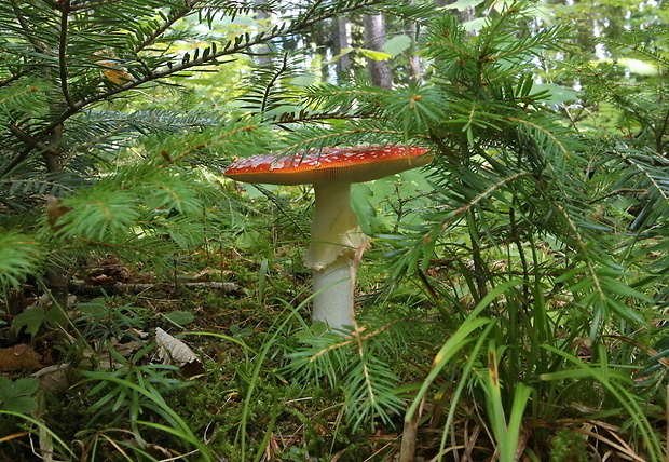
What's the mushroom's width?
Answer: roughly 0.164 m
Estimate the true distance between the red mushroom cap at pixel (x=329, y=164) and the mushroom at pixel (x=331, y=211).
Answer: roughly 0.088 m
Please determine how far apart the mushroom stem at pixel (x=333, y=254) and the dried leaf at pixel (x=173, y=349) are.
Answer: roughly 0.146 m
